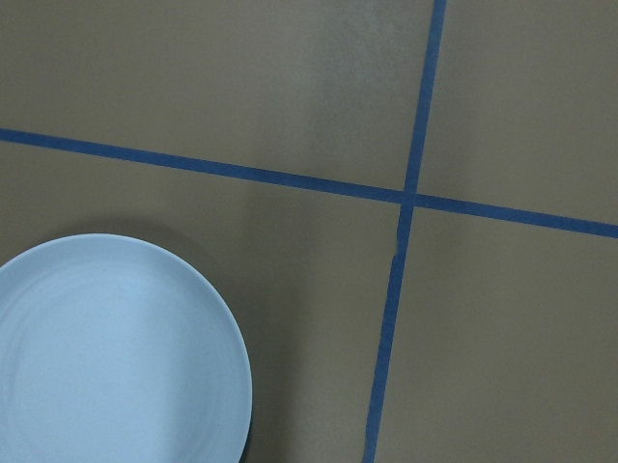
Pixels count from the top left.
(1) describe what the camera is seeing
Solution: A pale blue round dish sits at the lower left of a brownish-grey surface that is divided by two crossing dark blue lines.
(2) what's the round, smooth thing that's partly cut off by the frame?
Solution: It looks like a plate or shallow dish.
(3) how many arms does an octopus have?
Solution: An octopus has eight arms.
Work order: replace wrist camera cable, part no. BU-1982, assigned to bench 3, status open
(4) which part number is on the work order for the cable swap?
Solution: The part number is BU-1982.
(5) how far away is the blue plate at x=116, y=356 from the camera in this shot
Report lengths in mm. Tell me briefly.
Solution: Roughly 343 mm.
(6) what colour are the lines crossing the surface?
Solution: Dark blue.
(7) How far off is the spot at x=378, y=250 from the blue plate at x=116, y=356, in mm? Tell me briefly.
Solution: Roughly 218 mm.
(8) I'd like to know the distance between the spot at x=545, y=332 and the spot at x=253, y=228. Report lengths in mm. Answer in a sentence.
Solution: The distance is about 239 mm.
